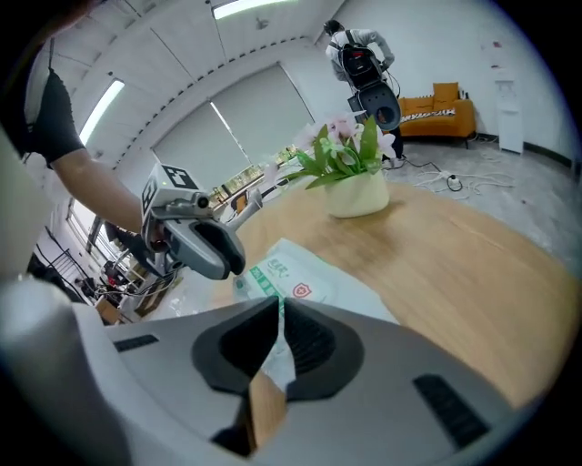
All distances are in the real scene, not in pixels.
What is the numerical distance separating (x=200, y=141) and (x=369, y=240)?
3617 millimetres

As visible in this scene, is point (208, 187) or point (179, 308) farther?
point (208, 187)

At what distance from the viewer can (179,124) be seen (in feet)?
6.935

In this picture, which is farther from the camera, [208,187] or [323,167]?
[208,187]

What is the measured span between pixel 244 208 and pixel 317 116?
2675 millimetres

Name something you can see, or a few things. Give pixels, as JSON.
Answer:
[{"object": "pack", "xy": [314, 284]}]

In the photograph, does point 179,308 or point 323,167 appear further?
point 179,308

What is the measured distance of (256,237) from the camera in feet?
1.322

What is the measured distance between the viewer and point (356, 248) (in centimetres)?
18.1

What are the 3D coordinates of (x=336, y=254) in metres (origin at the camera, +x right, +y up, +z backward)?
(0.077, -0.032, -0.193)

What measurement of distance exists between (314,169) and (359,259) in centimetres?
17.6

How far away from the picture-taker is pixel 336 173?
0.700 feet

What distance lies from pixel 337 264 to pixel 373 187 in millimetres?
144

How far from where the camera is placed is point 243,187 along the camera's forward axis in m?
3.166

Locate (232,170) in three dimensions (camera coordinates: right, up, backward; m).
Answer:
(-1.194, 1.416, -2.867)

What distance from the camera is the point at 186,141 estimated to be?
2347 mm

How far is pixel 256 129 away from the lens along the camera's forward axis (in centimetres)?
254.5

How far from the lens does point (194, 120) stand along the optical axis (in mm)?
2167
